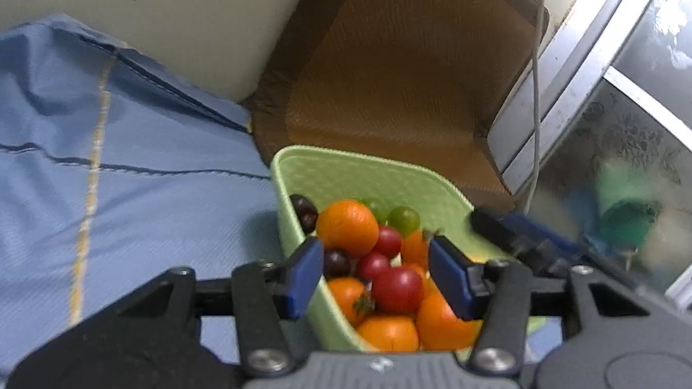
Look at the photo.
Operator: Before the grasp: does the red tomato at (398, 287) fit within a 40mm grip aperture?
A) Yes B) No
Robot: A
Operator: As seen in the photo, which lies farther from the camera: the green basket at (324, 175) or the red tomato at (398, 287)?
A) the red tomato B) the green basket
Robot: B
